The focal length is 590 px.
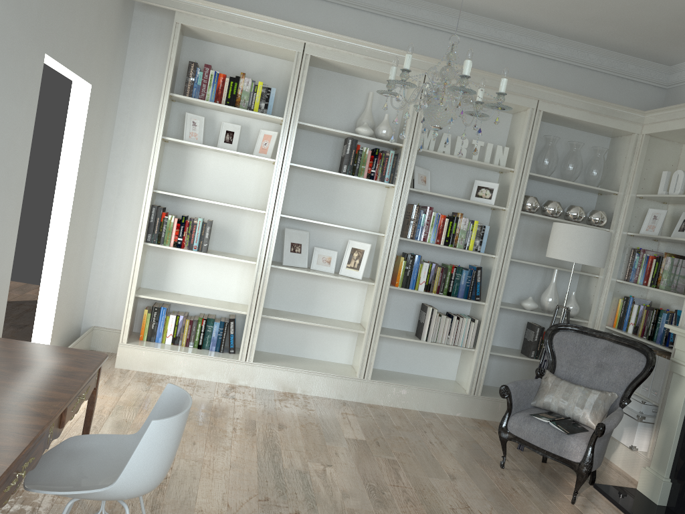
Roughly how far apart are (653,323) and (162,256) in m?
3.94

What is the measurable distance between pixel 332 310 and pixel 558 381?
193 cm

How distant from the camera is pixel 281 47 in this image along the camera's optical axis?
4479mm

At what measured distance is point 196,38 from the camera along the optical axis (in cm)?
473

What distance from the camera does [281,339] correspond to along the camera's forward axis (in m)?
5.11

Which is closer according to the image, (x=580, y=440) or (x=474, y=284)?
(x=580, y=440)

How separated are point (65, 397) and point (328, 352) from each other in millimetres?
3197

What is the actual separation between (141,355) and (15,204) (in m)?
1.88

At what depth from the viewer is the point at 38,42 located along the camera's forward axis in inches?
114

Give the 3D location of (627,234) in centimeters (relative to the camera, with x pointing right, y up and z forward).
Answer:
(243, 19, 506)

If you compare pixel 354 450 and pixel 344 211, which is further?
pixel 344 211

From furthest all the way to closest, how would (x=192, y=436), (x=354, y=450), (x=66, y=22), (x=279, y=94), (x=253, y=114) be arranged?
(x=279, y=94) > (x=253, y=114) > (x=354, y=450) > (x=192, y=436) > (x=66, y=22)

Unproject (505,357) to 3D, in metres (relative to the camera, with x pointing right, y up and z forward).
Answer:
(1.50, -0.92, 5.45)

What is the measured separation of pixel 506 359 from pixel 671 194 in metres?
1.96

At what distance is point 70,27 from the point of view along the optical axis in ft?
10.8

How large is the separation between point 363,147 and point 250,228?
45.6 inches

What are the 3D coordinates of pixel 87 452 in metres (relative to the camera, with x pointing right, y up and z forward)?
(-0.98, -0.75, 2.29)

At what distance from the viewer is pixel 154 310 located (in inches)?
185

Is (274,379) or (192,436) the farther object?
(274,379)

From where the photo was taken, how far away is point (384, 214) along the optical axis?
16.6ft

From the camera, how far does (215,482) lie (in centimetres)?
309

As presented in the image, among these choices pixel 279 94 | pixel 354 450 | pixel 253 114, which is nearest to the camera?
pixel 354 450

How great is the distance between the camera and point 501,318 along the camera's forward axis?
5403 millimetres
